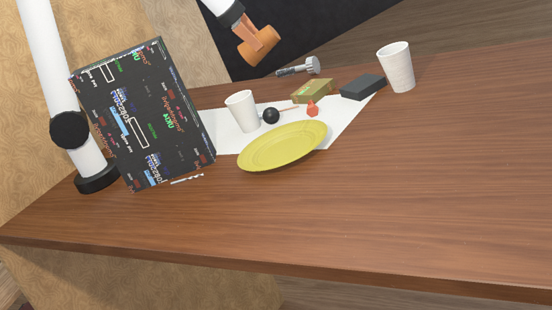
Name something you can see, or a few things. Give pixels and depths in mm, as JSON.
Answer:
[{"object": "bolt", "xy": [312, 109], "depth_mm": 1430}, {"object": "cup", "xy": [398, 65], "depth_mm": 1337}, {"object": "box", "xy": [144, 114], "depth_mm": 1374}]

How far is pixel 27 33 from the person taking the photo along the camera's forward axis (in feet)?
4.694

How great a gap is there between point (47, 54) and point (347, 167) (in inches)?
28.54

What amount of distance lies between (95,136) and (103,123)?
44.6 cm

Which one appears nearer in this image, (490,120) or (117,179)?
(490,120)

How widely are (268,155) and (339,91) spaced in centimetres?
24.9

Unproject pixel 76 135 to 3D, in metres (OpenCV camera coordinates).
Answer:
(-0.455, -0.044, 1.497)

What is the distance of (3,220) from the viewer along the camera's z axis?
1596mm

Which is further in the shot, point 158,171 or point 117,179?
point 117,179

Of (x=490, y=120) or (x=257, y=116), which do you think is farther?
(x=257, y=116)

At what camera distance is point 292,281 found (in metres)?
2.493

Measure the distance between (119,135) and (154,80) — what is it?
0.149 meters

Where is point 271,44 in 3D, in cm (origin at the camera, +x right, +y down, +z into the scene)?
(-1.0, -26.8, 159.4)

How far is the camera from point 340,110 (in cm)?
141.5

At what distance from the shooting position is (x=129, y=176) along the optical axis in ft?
4.705

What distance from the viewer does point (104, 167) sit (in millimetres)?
1564

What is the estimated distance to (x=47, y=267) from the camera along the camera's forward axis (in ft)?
5.521

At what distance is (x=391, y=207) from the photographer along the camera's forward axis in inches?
39.63
